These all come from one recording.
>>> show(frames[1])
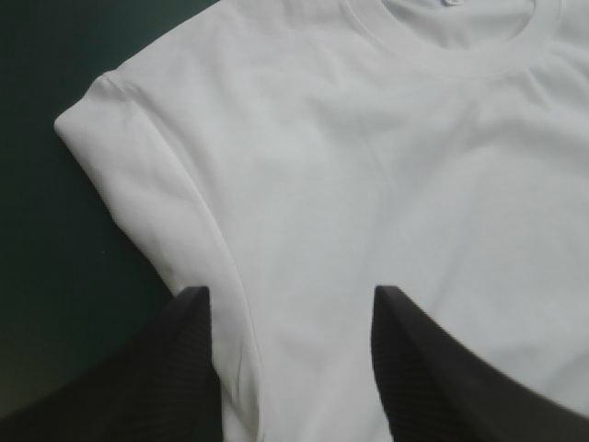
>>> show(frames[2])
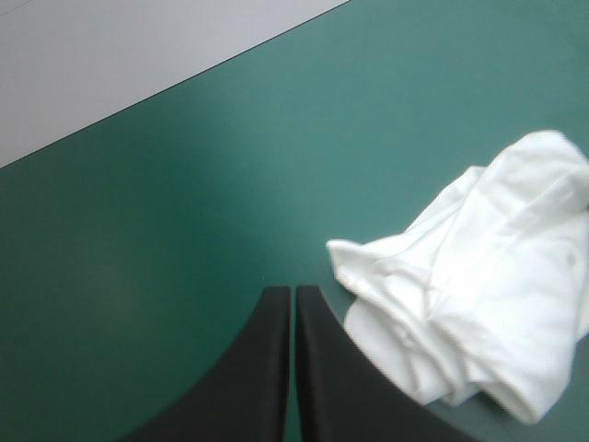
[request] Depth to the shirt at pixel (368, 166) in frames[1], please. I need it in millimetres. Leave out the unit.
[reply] 282
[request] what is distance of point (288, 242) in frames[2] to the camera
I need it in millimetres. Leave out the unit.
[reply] 486
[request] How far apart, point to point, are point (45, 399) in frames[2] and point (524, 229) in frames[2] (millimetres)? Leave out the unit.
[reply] 501
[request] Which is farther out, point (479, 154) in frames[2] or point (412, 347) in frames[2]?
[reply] point (479, 154) in frames[2]
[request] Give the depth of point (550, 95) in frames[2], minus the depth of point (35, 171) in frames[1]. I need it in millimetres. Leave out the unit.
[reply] 246
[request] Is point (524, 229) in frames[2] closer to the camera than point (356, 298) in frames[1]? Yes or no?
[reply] No
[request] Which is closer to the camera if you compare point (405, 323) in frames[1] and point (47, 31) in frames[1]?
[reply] point (405, 323) in frames[1]
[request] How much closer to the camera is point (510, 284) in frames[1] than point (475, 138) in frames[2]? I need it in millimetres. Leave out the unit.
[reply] 212
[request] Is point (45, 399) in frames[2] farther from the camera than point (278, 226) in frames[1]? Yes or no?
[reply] Yes
